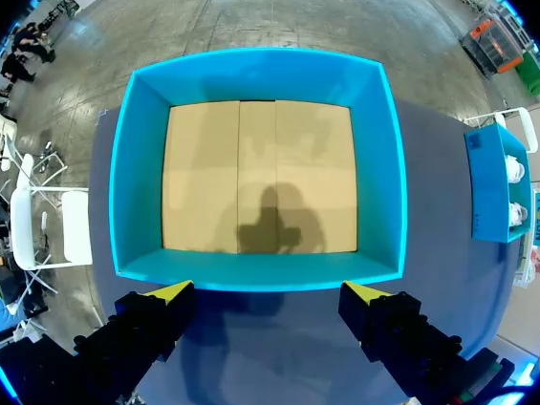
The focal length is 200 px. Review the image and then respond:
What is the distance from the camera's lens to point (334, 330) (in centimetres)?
33.8

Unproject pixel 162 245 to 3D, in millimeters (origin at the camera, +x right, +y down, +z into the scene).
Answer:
(-200, 78, 334)

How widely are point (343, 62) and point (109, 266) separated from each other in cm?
58.8

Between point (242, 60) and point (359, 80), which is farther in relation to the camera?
point (359, 80)

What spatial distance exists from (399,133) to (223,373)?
0.567 meters

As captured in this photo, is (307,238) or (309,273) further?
(307,238)

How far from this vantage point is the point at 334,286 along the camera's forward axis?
0.201 metres

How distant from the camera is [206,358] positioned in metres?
0.332

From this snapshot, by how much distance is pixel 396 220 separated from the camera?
0.717 ft

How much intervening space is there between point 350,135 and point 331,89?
0.095 m

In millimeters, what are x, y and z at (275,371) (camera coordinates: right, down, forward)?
(14, 373, 333)

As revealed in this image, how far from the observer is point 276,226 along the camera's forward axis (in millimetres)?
338

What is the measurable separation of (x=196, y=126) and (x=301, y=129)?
0.630 ft

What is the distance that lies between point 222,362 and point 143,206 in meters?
0.363

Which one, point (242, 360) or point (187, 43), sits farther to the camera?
point (187, 43)

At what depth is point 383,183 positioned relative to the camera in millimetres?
250

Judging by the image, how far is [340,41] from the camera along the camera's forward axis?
117.0cm

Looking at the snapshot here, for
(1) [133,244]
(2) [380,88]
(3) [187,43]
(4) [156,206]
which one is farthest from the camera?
(3) [187,43]

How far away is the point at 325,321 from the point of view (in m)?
0.338

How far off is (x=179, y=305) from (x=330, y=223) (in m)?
0.296

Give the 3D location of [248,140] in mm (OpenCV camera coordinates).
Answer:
(-38, -108, 340)

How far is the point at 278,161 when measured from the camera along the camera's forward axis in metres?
0.340

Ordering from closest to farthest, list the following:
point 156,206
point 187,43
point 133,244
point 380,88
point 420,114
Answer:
1. point 380,88
2. point 133,244
3. point 156,206
4. point 420,114
5. point 187,43
